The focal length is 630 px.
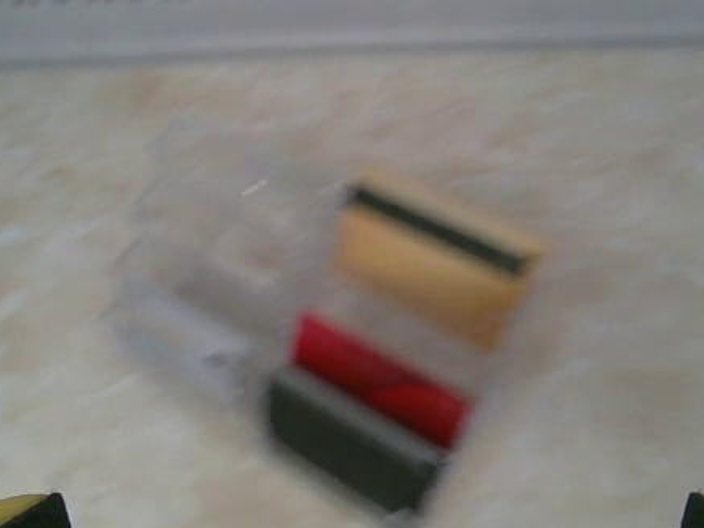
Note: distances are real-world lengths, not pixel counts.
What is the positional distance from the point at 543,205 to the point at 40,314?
1.040 feet

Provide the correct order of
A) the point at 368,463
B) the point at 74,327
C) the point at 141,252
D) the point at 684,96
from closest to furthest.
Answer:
the point at 368,463 < the point at 74,327 < the point at 141,252 < the point at 684,96

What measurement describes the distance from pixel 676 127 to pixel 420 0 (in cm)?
21.4

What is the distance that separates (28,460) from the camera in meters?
0.326

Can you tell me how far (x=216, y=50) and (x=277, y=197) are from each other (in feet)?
0.559

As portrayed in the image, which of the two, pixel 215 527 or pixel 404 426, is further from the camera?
pixel 215 527

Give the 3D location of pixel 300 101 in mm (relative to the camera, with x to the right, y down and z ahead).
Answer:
(-39, -121, 475)

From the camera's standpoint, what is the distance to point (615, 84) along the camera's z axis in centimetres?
46.8

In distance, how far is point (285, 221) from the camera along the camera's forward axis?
40.9cm

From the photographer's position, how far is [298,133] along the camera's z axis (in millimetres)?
455

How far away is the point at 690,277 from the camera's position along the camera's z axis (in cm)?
36.6

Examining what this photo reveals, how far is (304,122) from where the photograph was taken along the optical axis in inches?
18.15

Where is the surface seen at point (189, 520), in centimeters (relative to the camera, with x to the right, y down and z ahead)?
(-7.9, 12.5, 30.3)

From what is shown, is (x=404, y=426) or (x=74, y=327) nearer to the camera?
(x=404, y=426)

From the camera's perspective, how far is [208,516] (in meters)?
0.304

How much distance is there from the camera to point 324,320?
0.922ft

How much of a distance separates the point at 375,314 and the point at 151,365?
0.147 m

